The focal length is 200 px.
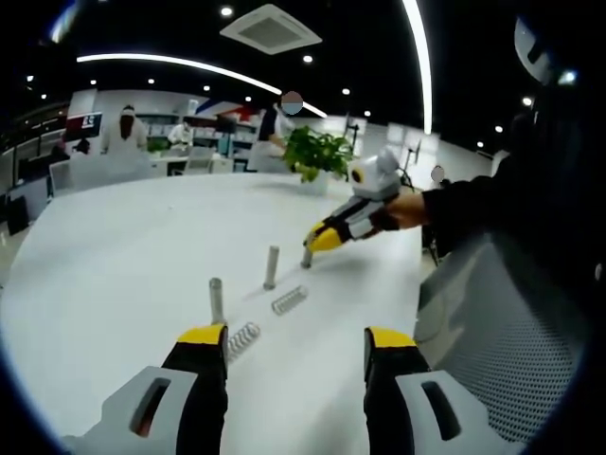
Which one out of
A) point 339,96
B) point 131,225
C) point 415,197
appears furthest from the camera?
point 339,96

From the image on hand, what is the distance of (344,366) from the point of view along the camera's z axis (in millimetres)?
160

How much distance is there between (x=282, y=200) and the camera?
0.749 metres

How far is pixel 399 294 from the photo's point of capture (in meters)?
0.289

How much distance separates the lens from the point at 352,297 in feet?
0.879

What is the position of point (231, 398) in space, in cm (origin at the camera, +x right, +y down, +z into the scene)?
(-5.4, 12.8, 11.1)

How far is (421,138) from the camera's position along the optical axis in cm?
344.5

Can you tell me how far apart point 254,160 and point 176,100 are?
3.853 m

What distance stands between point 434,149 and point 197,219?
460.9cm

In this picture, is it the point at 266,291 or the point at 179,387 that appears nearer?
the point at 179,387

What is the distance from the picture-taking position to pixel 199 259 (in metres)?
0.285

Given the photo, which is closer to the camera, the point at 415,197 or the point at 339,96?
the point at 415,197

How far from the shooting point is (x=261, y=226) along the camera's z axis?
46.6 cm

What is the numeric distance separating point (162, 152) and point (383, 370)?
11.858 feet

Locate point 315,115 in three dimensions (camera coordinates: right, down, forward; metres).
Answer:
(0.388, -3.189, 4.672)

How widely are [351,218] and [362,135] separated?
15.571ft

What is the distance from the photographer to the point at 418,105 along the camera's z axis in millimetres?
2902

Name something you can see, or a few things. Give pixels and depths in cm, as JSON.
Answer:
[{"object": "spring", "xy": [244, 338], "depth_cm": 17.2}, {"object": "potted plant", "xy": [317, 156], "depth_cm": 85.3}]
